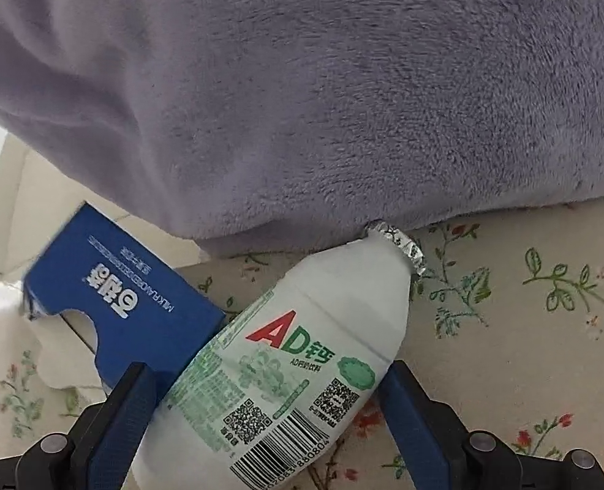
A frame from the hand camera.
Question: Between the white bottle seen at (285, 378) and the spot at (182, 459), how far is it (inches)? Tell me briefly.
Answer: Approximately 1.6 inches.

Question: Depth of the spot at (182, 459) from the viewer (inches)? Answer in a sentence.
Answer: I'd estimate 3.8 inches.

Question: Can you tell me whether the spot at (234, 334) or the spot at (285, 8) is closer to the camera? Tell me briefly.
Answer: The spot at (285, 8), it seems.

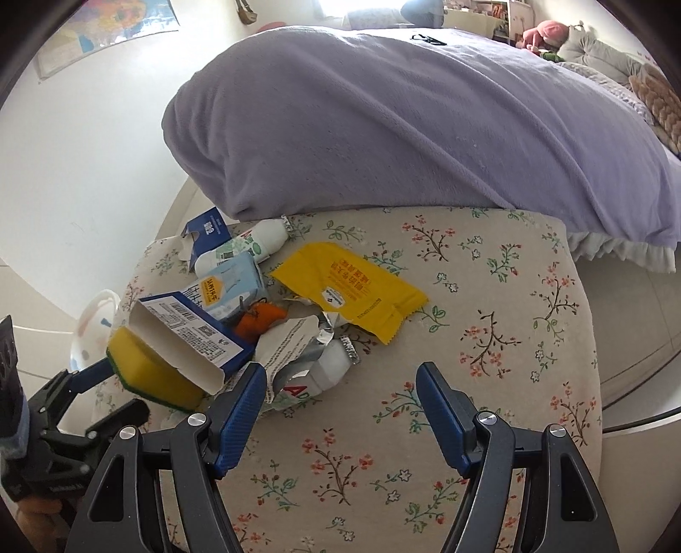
Question: Between the bed seen at (425, 127) and the spot at (366, 429), how far is it (inches)? Tell me briefly.
Answer: Approximately 10.6 inches.

Question: Depth of the bed seen at (425, 127) from the viewer (inches)? Answer in a sentence.
Answer: I'd estimate 8.1 inches.

Question: Can you tell me whether the spot at (275, 292) or the spot at (192, 361) is closer to the camera? Tell me briefly.
Answer: The spot at (192, 361), it seems.

